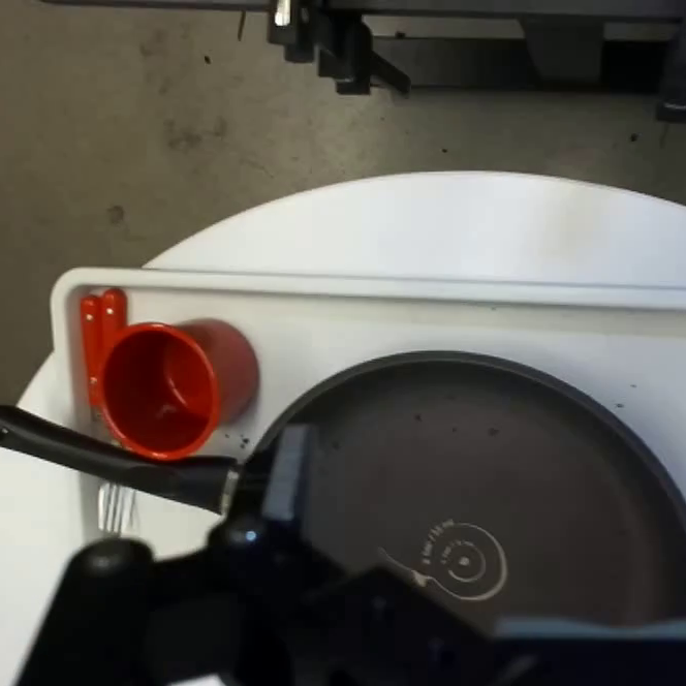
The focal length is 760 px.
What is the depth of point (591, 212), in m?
0.48
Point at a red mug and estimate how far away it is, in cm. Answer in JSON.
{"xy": [178, 375], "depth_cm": 57.8}
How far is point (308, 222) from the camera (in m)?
0.54
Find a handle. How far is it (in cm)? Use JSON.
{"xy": [187, 481], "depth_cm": 52.6}
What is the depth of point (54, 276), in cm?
148.7
